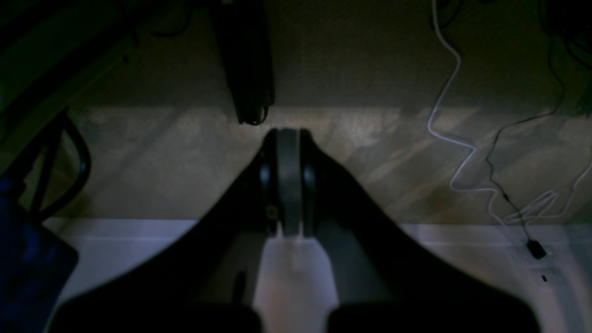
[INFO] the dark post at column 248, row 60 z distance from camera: 57.7cm
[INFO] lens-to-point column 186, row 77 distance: 66.0cm
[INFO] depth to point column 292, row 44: 58.3cm
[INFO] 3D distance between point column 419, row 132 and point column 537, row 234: 98.2cm
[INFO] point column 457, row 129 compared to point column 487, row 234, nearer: point column 457, row 129
